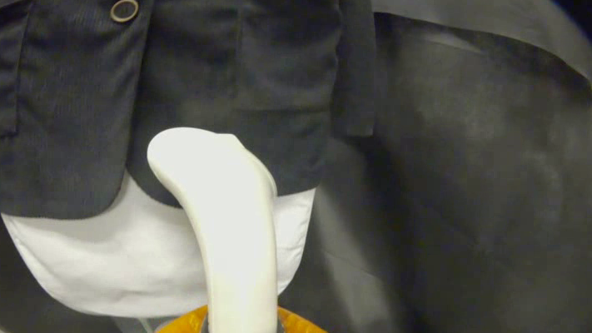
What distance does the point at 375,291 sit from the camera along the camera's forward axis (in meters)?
0.629

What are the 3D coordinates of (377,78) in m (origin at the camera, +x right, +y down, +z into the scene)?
(0.172, -0.209, 0.507)

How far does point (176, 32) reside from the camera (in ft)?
0.428

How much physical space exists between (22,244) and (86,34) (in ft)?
0.633

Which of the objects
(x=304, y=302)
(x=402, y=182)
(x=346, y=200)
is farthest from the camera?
(x=304, y=302)

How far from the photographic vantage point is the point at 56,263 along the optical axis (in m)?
0.139

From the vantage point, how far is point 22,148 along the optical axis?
0.105 meters

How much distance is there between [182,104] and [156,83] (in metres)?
0.023

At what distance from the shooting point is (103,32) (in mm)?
110

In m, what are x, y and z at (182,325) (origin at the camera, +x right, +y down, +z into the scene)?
(-0.050, 0.084, 0.094)

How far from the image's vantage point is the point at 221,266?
4.30 inches

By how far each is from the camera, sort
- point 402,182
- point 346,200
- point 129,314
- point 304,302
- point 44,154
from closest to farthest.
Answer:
point 44,154
point 129,314
point 402,182
point 346,200
point 304,302

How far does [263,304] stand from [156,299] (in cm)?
16.4

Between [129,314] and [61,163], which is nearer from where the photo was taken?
[61,163]

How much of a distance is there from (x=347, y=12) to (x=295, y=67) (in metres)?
0.075

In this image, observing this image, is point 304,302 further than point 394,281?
Yes

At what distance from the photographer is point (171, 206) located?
16.8cm

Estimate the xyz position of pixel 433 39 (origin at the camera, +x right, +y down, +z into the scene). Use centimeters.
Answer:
(25.7, -26.8, 37.8)

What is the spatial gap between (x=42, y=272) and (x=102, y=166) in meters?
0.147

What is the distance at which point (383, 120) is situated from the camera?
0.524 metres

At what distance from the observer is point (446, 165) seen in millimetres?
425

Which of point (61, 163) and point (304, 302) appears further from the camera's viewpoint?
point (304, 302)

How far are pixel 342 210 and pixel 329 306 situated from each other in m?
0.425
